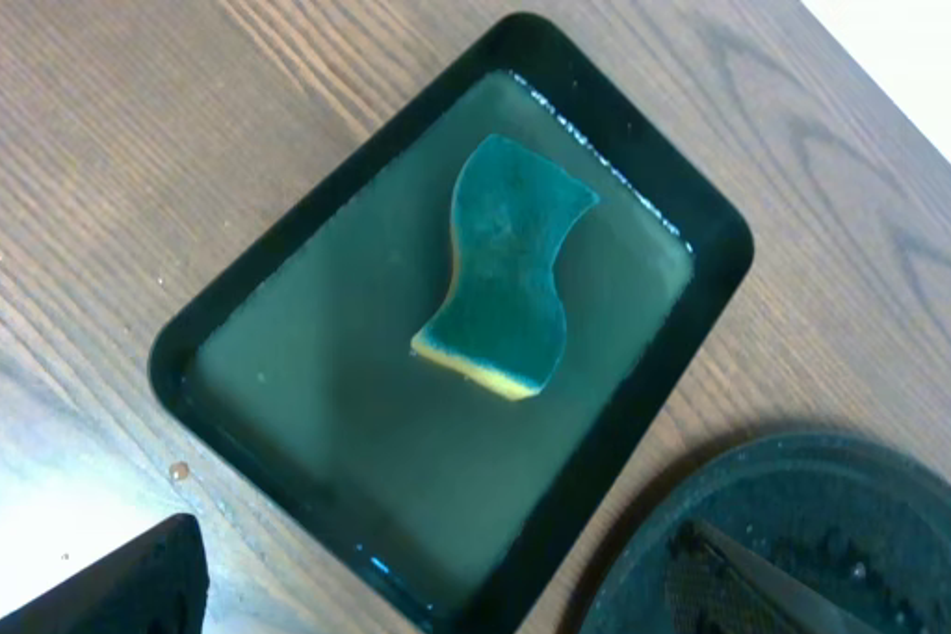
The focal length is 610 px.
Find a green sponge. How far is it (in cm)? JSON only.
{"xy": [493, 335], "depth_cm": 27.9}
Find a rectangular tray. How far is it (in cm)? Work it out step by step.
Location: (526, 49)
Opposite edges: (297, 521), (671, 146)
Size in pixels = √((671 - 297)² + (521 - 146)²) = 530 px
Actual size ≈ 26.7 cm
Distance = focal length × actual size / size in pixels = 610 × 26.7 / 530 = 30.7 cm
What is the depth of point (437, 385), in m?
0.295
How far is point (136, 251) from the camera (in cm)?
26.8
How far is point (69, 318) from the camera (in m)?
0.255
